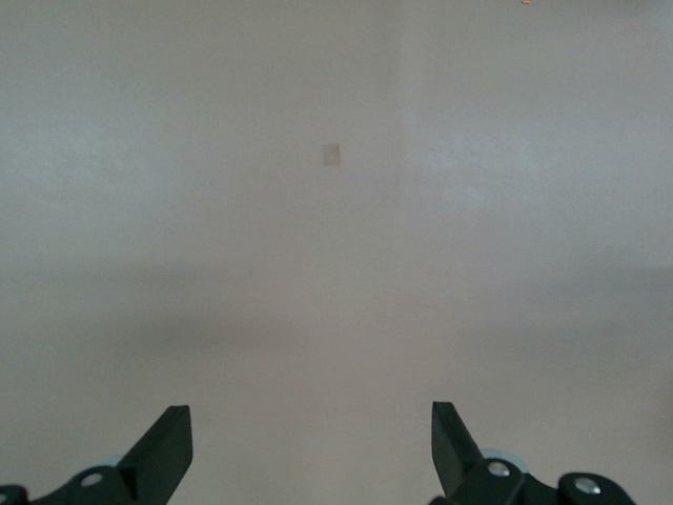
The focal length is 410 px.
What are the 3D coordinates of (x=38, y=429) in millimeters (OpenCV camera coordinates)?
(-450, 258, 604)

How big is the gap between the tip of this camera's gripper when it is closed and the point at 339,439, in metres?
0.51

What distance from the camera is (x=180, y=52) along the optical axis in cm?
53.6

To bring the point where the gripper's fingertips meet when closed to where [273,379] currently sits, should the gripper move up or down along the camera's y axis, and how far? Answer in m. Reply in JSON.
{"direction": "down", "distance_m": 0.120}

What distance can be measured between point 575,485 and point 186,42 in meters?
0.61

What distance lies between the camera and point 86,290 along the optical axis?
577 mm

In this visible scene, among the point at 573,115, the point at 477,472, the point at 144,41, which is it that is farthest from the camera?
the point at 573,115

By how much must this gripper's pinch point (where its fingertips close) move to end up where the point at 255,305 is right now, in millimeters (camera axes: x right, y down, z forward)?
(-112, 8, 426)

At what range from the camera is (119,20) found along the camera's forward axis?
528 millimetres

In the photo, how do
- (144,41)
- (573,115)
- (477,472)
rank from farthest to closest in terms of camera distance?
(573,115)
(144,41)
(477,472)

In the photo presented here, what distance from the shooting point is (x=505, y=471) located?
0.10 m

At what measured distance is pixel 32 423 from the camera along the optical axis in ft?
1.97

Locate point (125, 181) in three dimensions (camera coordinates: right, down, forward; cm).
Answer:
(-29.5, -10.4, 55.7)

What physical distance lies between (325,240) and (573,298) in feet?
1.25

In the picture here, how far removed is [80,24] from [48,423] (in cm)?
56.4

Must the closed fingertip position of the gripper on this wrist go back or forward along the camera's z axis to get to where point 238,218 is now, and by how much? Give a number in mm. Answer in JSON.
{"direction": "forward", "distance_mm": 407}

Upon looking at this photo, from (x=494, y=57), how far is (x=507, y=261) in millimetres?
284

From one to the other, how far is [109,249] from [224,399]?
272 mm

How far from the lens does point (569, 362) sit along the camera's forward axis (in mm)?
622

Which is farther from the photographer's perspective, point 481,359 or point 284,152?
point 481,359

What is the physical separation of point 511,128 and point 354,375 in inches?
16.54

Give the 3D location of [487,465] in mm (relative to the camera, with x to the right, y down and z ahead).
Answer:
(39, 55, 106)

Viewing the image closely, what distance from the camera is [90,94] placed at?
0.54 metres

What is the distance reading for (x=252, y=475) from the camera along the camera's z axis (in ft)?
2.06

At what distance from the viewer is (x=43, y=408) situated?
599 mm

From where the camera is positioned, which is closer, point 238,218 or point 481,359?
point 238,218

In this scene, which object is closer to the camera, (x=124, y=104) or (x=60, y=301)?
(x=124, y=104)
